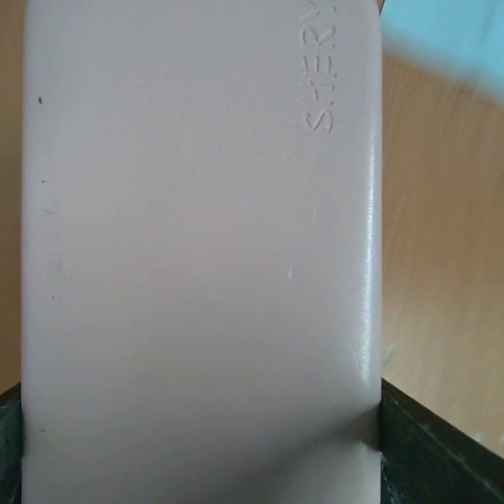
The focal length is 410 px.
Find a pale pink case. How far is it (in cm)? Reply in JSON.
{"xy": [203, 170], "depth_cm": 7.7}
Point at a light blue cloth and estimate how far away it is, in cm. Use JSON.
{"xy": [476, 41], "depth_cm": 28.1}
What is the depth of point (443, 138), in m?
0.257
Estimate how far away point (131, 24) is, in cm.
7.6
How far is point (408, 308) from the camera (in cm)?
22.5
